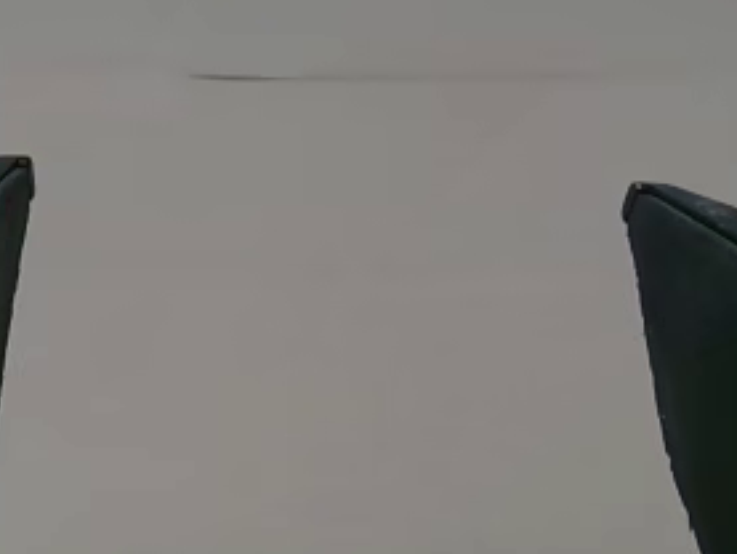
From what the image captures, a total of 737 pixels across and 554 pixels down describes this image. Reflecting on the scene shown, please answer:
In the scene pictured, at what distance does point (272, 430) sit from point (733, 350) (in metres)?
0.161

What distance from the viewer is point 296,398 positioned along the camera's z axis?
26.1cm

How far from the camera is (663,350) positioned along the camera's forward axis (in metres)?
0.117

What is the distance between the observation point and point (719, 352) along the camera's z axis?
0.347 feet

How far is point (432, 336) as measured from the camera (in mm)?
279

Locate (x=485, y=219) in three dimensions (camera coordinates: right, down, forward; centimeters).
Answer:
(3.4, -1.8, 32.3)

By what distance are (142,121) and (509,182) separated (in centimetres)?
14.1

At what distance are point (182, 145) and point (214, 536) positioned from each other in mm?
180

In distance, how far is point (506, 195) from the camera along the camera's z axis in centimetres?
33.4

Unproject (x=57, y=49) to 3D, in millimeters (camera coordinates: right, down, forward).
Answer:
(-138, -101, 448)

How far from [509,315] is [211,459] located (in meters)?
0.089

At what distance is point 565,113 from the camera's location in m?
0.377

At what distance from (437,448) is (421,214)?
100 millimetres

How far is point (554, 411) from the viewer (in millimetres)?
255

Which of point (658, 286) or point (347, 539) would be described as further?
point (347, 539)

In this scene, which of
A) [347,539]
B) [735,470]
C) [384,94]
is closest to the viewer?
[735,470]

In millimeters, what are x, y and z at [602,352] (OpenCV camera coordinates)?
(57, 18, 271)

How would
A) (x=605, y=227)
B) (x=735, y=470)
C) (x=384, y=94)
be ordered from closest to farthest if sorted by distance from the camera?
(x=735, y=470), (x=605, y=227), (x=384, y=94)

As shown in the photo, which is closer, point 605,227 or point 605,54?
point 605,227

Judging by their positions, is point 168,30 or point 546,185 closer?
point 546,185

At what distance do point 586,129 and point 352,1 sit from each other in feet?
0.509

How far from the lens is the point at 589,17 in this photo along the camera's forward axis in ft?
1.457

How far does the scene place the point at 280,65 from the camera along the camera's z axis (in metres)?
0.422
